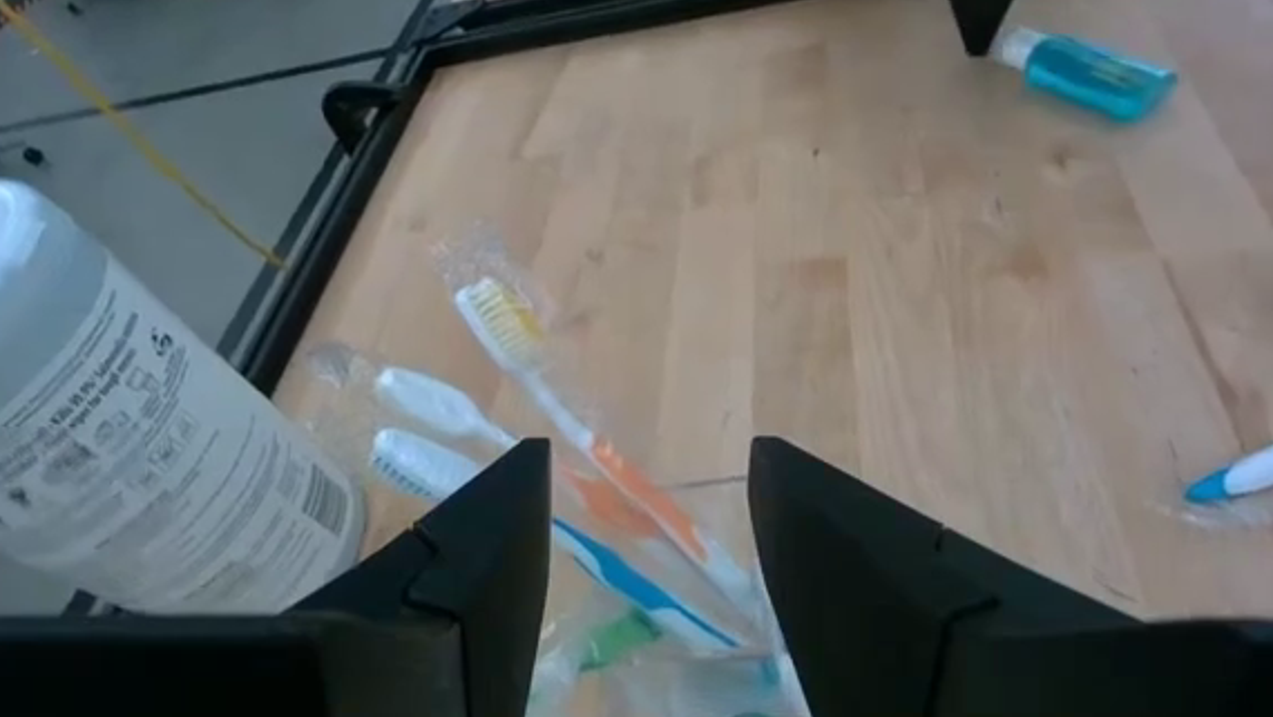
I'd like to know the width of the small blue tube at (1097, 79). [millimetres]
Around 34 millimetres

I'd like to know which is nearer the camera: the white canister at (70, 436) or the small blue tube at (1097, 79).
The white canister

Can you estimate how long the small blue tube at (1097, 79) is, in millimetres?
Around 95 millimetres

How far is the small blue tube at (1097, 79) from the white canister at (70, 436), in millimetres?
Around 511 millimetres

